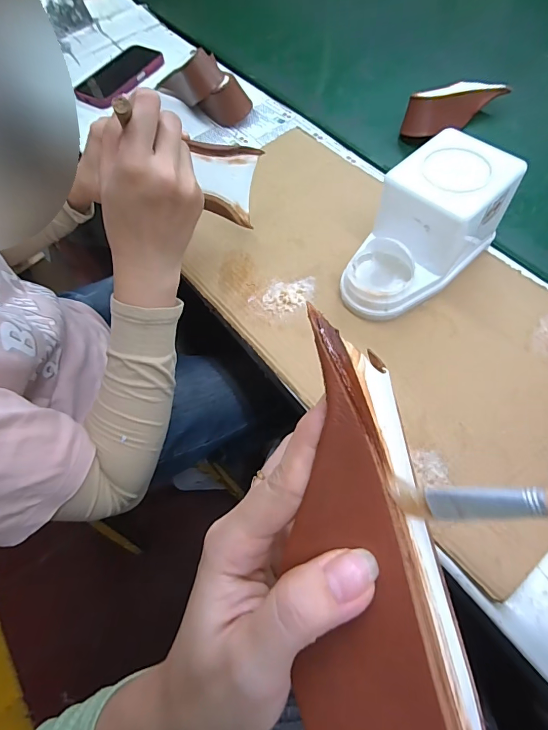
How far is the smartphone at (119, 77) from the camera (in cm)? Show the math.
Edges: (84, 103), (155, 50)
True size parallel to the image plane: about 15.5 cm
Size in the image = sqrt((155 - 84)^2 + (103 - 50)^2) = 89 px
Focal length: about 400 px
Depth = focal length * true size / size in the image = 400 * 15.5 / 89 = 69.7 cm
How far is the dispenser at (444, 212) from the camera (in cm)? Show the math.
Edges: (468, 134), (378, 320)
True size parallel to the image plane: about 21.8 cm
Size in the image = sqrt((468 - 378)^2 + (320 - 134)^2) = 207 px
Depth = focal length * true size / size in the image = 400 * 21.8 / 207 = 42.1 cm
